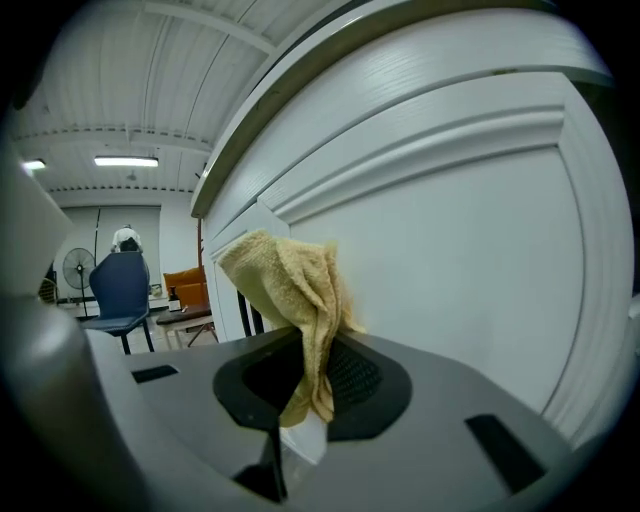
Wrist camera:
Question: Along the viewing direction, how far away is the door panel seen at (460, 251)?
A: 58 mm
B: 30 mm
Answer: A

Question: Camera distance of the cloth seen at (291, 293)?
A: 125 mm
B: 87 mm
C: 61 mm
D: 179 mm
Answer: B

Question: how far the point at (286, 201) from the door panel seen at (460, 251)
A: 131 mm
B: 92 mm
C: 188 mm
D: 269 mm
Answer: A

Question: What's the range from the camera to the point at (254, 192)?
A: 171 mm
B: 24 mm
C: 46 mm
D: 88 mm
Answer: A

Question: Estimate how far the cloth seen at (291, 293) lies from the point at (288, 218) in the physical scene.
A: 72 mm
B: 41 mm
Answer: A

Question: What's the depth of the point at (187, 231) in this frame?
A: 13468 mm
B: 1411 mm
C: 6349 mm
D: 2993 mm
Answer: D

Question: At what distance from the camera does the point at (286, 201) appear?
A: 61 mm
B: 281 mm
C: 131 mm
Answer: C

